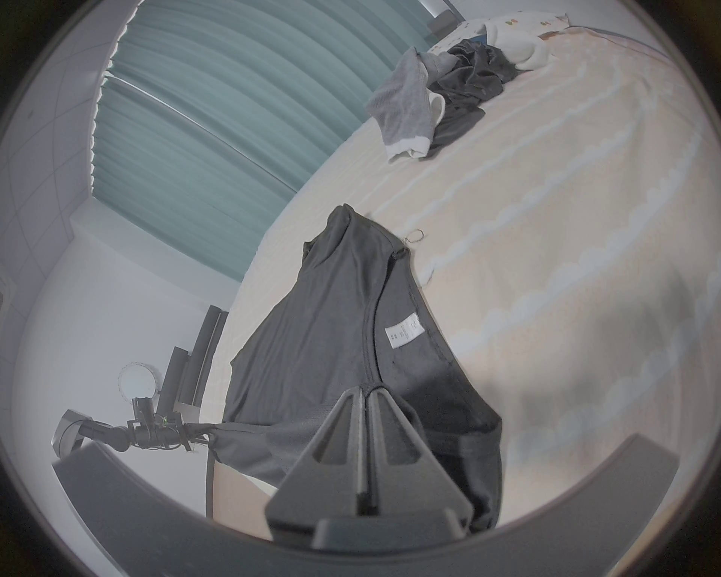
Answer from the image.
- The surface at 355,351 is how far from the camera, in m?
- 0.194 metres
- Please report the distance between the lens and the surface at 278,396. (in m)
- 0.251 metres
- I'd like the distance from the camera to the surface at 418,373. (in m)
- 0.138 metres
